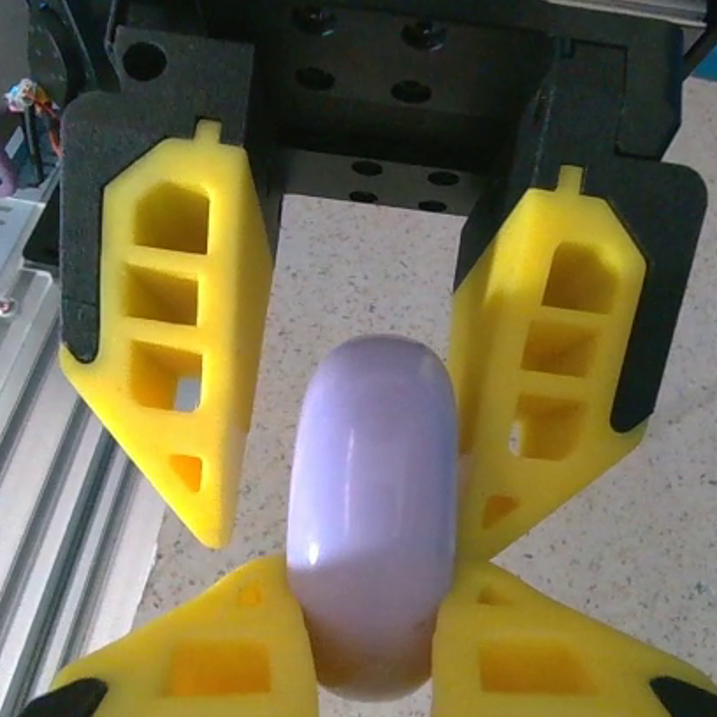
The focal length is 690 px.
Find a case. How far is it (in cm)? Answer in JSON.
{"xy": [371, 519], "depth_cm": 7.5}
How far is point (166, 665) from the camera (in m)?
0.07
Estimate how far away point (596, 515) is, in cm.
37.2
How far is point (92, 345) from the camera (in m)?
0.10
